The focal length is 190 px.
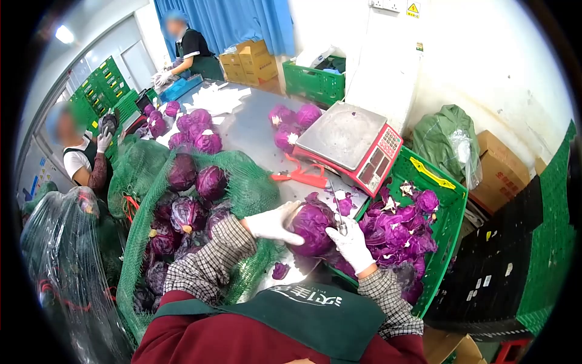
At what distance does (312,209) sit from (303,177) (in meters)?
0.232

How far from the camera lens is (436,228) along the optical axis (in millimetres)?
697

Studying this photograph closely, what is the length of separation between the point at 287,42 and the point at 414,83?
1.373 meters

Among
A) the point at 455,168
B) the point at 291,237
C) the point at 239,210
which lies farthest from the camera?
the point at 455,168

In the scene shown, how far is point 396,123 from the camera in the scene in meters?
1.119

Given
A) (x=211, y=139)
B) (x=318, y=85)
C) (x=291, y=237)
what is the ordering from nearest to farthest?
(x=291, y=237)
(x=211, y=139)
(x=318, y=85)

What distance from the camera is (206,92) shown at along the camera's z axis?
43.50 inches

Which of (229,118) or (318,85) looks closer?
(229,118)

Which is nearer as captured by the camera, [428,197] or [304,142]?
[304,142]

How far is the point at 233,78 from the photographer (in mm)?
2069

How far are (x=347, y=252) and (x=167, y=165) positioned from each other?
59.9 centimetres

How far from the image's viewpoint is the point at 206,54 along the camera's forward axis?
4.172 feet

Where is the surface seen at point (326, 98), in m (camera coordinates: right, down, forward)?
(0.230, -0.678, 1.371)

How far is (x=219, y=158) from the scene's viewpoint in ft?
1.932

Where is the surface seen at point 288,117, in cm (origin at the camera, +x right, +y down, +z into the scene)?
(-3.7, -27.8, 74.8)

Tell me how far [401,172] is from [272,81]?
75.85 inches

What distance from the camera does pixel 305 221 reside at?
411 mm

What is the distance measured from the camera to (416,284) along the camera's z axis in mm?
547

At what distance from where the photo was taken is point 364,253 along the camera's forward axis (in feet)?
1.201

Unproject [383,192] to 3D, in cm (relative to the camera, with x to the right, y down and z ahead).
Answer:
(34.9, 3.6, 70.1)

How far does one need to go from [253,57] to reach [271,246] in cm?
196.9

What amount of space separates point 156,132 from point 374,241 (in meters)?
1.347
